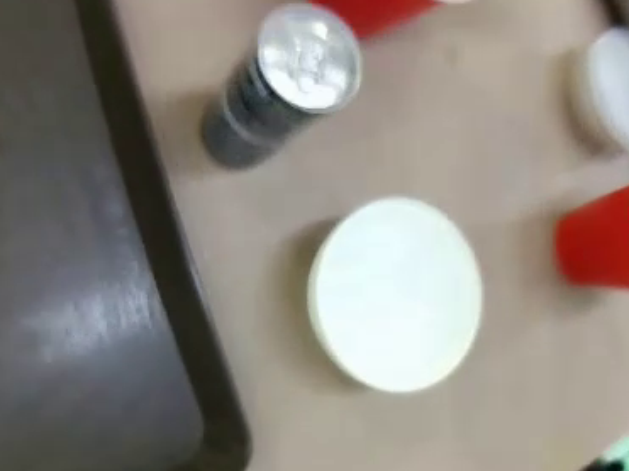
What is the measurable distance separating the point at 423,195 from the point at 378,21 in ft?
0.409

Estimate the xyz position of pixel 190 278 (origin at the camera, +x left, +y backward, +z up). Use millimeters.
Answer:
(65, -319, -22)

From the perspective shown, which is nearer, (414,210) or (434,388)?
(414,210)

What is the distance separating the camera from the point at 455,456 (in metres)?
0.407

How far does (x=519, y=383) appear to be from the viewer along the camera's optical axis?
0.441 meters

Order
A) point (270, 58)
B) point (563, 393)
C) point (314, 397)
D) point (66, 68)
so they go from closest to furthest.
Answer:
point (270, 58) < point (66, 68) < point (314, 397) < point (563, 393)

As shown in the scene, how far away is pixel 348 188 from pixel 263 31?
15.6 centimetres

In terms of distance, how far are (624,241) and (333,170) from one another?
0.689ft

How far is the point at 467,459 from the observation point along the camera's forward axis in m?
0.410

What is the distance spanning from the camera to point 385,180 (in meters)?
0.416

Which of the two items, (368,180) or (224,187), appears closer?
(224,187)

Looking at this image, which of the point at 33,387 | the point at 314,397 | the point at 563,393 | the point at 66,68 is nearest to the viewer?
the point at 33,387

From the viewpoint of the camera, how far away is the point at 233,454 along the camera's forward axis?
322 millimetres

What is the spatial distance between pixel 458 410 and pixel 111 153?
0.941 feet

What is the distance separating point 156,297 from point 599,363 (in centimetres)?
37.3

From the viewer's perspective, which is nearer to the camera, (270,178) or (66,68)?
(66,68)

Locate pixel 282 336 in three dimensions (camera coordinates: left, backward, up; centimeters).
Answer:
(1.9, -36.6, -6.0)

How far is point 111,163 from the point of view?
336 mm

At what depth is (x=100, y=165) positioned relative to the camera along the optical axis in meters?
0.333

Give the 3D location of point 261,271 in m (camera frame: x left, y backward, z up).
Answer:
(0.031, -0.368, -0.022)

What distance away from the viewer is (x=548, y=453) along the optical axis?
0.445 m

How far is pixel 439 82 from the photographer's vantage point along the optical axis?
45.3 centimetres

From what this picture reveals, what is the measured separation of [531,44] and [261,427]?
396mm
